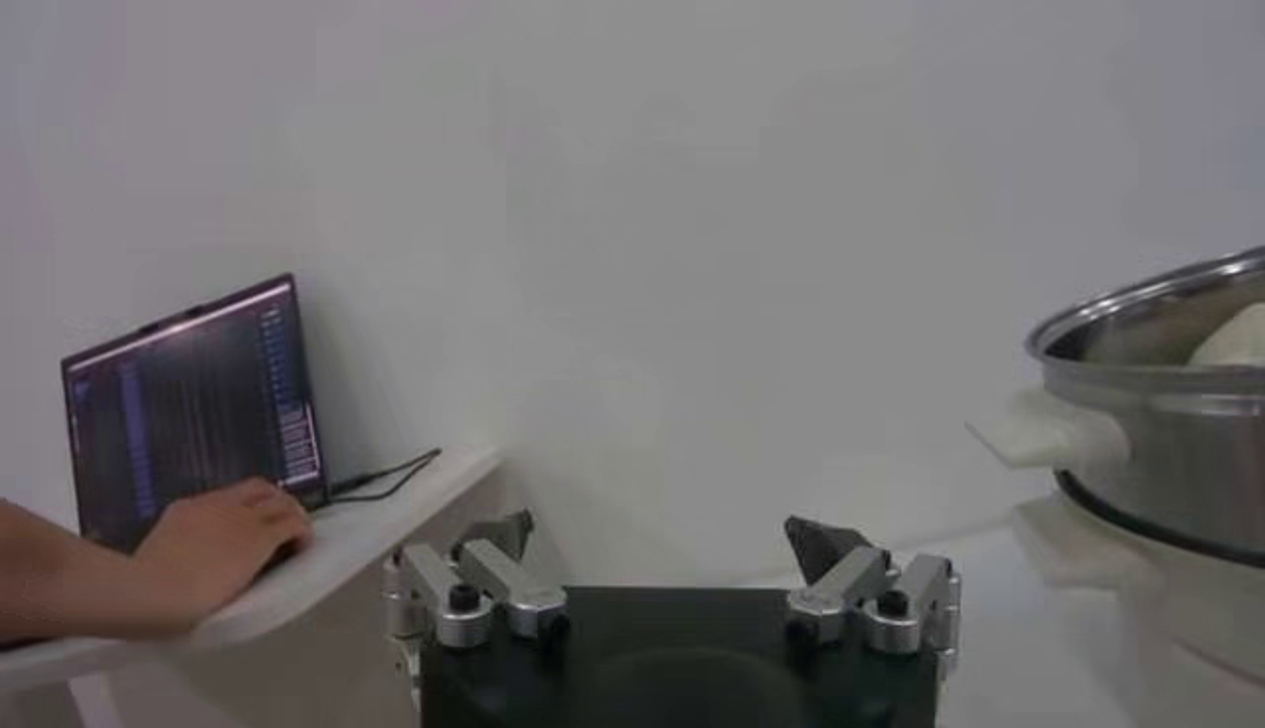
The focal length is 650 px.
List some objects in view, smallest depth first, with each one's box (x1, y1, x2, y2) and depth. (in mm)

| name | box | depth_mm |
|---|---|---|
| silver steamer pot | [970, 247, 1265, 566] | 255 |
| black laptop | [61, 275, 326, 552] | 728 |

